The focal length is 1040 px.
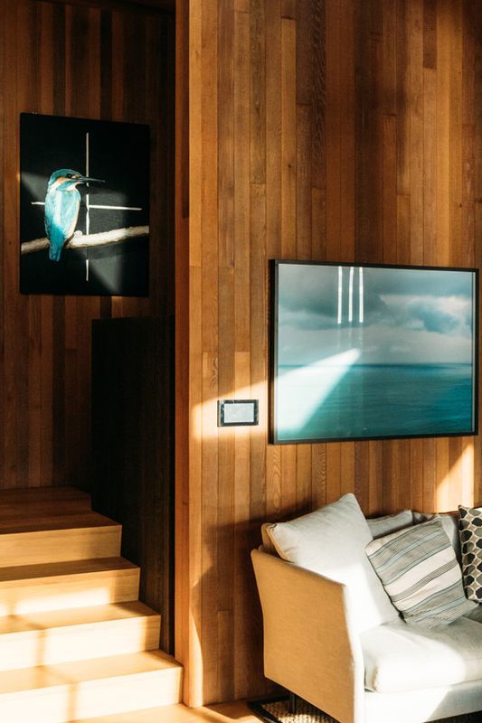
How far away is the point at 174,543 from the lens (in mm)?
4442

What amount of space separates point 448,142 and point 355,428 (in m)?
1.43

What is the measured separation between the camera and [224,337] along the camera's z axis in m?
4.22

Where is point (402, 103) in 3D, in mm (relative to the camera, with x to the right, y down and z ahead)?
(743, -1186, 4665)

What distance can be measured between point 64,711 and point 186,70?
2.55 m

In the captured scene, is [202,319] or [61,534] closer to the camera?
[202,319]

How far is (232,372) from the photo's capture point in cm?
425

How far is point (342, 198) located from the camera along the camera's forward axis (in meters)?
4.52

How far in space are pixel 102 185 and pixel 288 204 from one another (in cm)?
250

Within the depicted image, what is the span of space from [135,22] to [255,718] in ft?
14.5

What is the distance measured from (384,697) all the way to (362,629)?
0.98ft

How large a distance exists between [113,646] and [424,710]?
1.35 m

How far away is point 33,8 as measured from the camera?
6.25m

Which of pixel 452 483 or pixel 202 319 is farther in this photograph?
pixel 452 483

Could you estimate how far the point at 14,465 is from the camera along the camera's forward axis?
639 cm

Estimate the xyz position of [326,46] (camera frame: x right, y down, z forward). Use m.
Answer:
(0.38, -1.38, 4.41)

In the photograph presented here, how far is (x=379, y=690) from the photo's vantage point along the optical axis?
147 inches

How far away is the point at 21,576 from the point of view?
4723 millimetres

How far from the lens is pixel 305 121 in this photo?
14.4 ft

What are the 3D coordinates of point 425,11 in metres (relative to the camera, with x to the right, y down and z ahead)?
(0.86, -1.63, 4.70)
